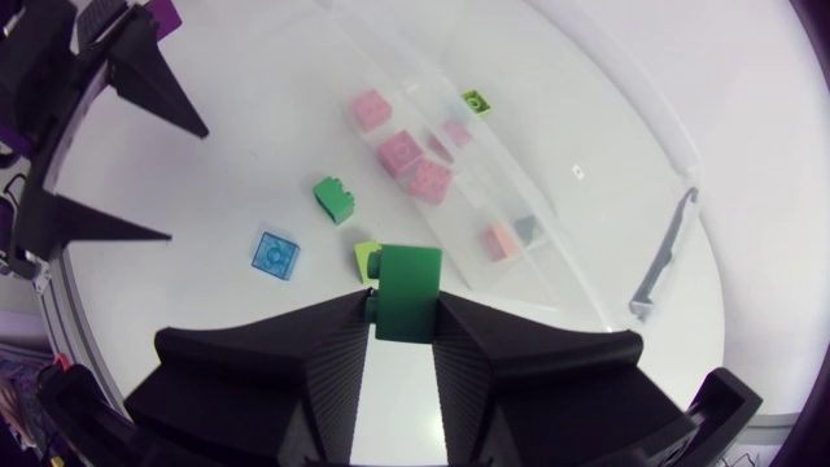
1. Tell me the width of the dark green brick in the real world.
Around 2.0 centimeters.
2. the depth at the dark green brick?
Around 9.3 centimeters.
